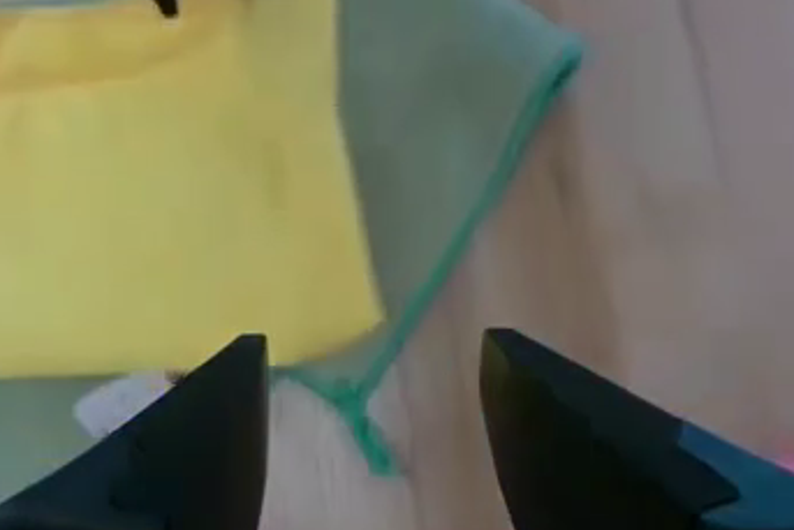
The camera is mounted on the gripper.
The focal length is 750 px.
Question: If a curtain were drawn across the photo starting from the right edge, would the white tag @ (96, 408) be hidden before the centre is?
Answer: No.

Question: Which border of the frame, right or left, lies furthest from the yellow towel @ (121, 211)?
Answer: Right.

